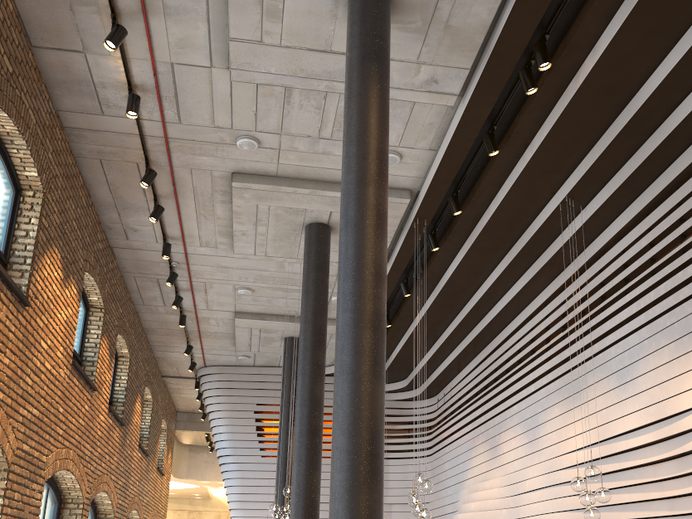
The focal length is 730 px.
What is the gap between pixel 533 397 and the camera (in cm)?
1074

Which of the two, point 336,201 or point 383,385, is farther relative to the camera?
point 336,201

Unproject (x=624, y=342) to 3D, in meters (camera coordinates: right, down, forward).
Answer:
(3.16, 0.95, 8.24)

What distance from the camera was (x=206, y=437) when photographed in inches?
1049

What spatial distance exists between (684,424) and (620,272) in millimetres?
2415

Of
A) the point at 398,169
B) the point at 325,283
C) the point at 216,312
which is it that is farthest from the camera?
the point at 216,312

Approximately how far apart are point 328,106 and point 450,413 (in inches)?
365

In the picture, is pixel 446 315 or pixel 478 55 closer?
pixel 478 55

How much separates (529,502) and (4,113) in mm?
8376

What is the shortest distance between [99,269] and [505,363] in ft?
22.3

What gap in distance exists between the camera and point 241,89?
26.2ft

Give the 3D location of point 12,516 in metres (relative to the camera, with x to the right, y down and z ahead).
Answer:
(-3.53, 2.71, 7.52)

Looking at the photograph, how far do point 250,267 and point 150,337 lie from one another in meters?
4.88

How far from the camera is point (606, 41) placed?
665 centimetres

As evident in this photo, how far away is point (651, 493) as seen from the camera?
7.79 meters

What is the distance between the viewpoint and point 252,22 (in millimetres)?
6894

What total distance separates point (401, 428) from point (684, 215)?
1111cm

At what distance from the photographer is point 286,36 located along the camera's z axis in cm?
704

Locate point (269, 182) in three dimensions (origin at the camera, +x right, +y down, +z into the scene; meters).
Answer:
(-0.99, -0.97, 9.57)

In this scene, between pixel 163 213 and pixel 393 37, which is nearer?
pixel 393 37

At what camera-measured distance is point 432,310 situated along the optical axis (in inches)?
508

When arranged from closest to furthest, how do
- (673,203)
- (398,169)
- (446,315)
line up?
(673,203) → (398,169) → (446,315)

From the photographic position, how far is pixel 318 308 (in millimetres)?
9947
